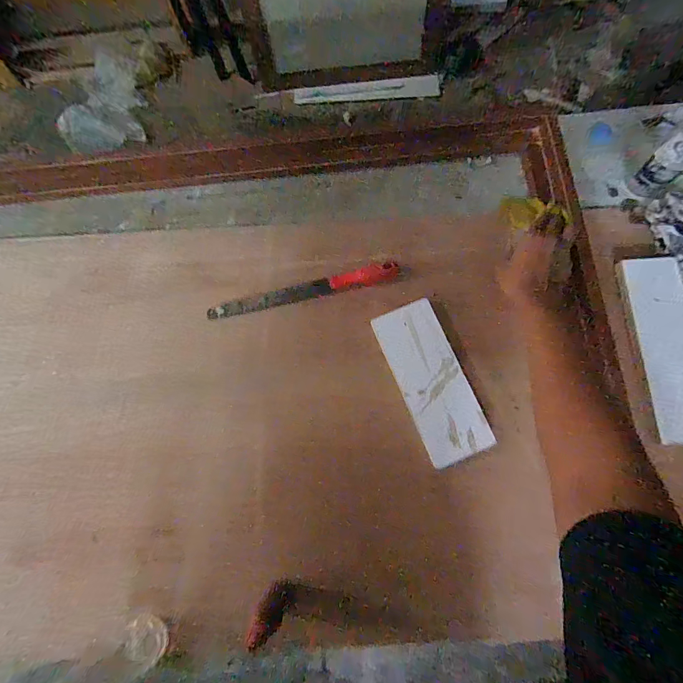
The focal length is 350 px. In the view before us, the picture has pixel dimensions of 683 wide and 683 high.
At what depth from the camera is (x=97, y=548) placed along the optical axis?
1.637 feet

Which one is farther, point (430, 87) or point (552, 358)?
point (430, 87)

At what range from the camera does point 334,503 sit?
1.783ft

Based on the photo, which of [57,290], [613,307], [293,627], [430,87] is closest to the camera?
[293,627]

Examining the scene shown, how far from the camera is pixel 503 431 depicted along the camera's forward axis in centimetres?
51.3

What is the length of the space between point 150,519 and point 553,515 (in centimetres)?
54.9

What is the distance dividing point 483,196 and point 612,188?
8.69 inches

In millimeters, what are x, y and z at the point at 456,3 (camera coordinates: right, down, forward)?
(205, -595, 633)

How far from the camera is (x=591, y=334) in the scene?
18.75 inches

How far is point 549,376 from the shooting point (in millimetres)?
488

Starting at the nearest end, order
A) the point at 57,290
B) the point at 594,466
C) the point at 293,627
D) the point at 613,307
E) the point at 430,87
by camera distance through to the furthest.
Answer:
the point at 594,466 → the point at 293,627 → the point at 613,307 → the point at 57,290 → the point at 430,87

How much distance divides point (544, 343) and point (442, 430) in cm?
19.4

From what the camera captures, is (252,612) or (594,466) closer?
(594,466)

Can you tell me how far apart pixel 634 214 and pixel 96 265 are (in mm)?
873

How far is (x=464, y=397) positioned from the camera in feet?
1.622

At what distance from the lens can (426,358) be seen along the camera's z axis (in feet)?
1.685

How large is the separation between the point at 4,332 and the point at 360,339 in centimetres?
62.7

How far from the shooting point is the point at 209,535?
50.6 cm

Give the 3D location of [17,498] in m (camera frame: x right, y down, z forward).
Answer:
(-0.487, 0.238, 0.549)

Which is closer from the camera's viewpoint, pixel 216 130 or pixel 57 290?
pixel 57 290

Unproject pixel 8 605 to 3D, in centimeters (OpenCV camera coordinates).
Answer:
(-47.6, 38.1, 51.9)

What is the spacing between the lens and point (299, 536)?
1.731 ft

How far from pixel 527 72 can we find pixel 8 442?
106.8 centimetres
